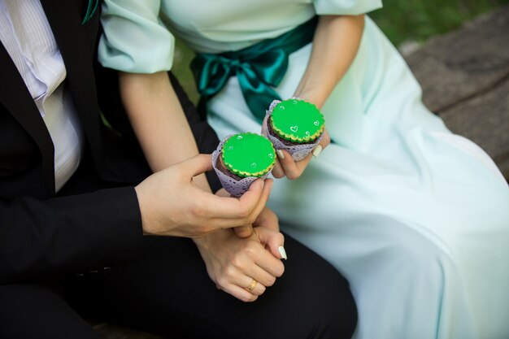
how wide the purple cupcake wrapper at 292,149 is? Use cm. Roughly is fine.

Roughly 7 centimeters.

How wide is the cupcake with green icing at 243,161, for grasping purposes? Use cm. Roughly is fine.

Something like 7 centimeters.

Of the purple cupcake wrapper at 292,149 and the satin bow at 251,69, which lies nearer to the camera?

That's the purple cupcake wrapper.

Length of the straight line joining the satin bow at 251,69 and the purple cupcake wrapper at 292,149? Use cm. Roughly is fine.

About 27 centimeters.

